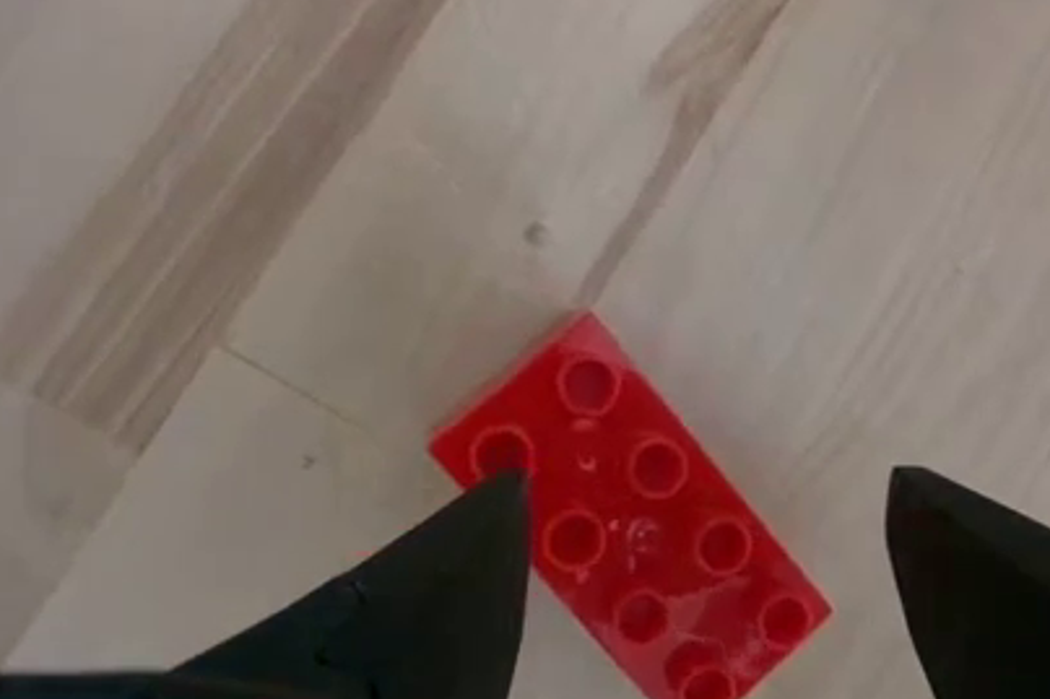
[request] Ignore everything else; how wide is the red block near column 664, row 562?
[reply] Roughly 0.031 m.
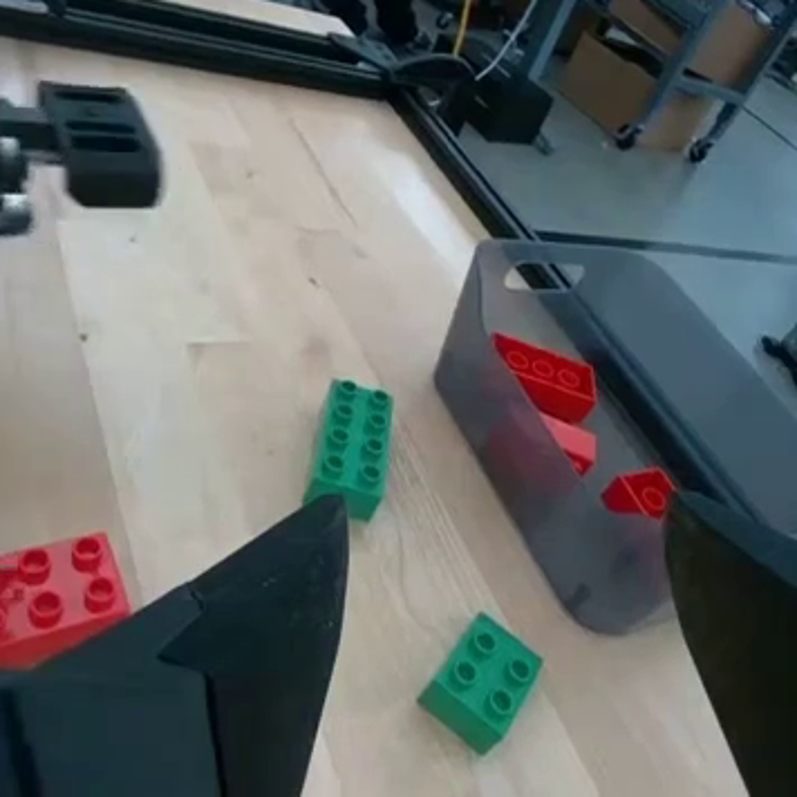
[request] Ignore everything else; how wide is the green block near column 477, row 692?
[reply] Roughly 0.031 m.
